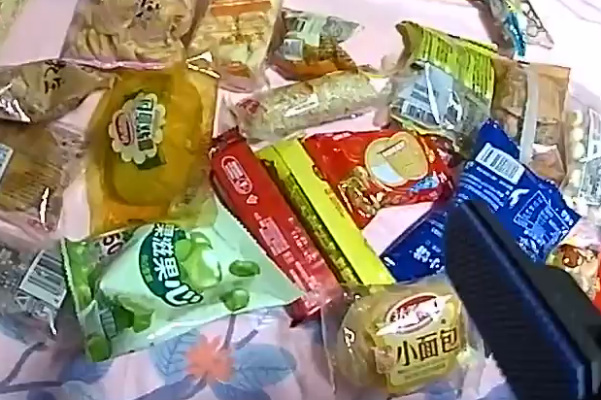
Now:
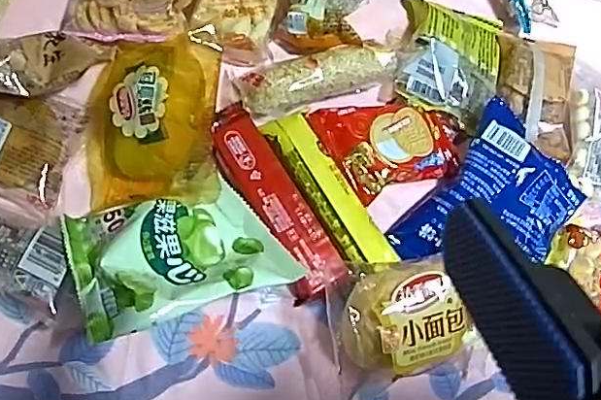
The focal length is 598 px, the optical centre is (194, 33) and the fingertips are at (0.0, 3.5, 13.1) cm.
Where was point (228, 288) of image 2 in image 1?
[225, 309]
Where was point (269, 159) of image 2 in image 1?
[265, 184]
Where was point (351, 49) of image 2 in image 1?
[347, 74]
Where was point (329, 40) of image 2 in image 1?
[325, 66]
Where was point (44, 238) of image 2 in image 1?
[44, 260]
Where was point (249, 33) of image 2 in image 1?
[245, 60]
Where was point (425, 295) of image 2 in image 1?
[419, 317]
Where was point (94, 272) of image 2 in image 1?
[93, 294]
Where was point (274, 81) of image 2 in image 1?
[270, 106]
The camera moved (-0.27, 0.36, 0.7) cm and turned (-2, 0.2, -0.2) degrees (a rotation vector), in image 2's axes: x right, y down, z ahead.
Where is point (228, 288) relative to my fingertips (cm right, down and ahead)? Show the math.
Same point in image 1: (225, 309)
Lens distortion: too large to triangulate
Estimated depth ≈ 25.7 cm
Right of the camera ≈ 1.6 cm
Down from the camera ≈ 11.7 cm
Offset = (right, down, depth) - fingertips = (1.6, 11.7, 25.7) - (0.0, 3.5, 13.1) = (1.6, 8.2, 12.6) cm
Is that point where the fingertips would close? no
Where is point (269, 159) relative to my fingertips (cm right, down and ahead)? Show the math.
Same point in image 1: (265, 184)
Lens distortion: small
Corrected for the turn = (265, 184) rotated by (2, -0.2, 0.2) degrees = (262, 162)
Parallax in x = 262 - 269 = -7 px, too small to triangulate
Estimated depth ≈ 32.6 cm
Right of the camera ≈ 4.2 cm
Down from the camera ≈ 7.0 cm
Offset = (right, down, depth) - fingertips = (4.2, 7.0, 32.6) - (0.0, 3.5, 13.1) = (4.2, 3.5, 19.5) cm
Is that point where the fingertips would close? no
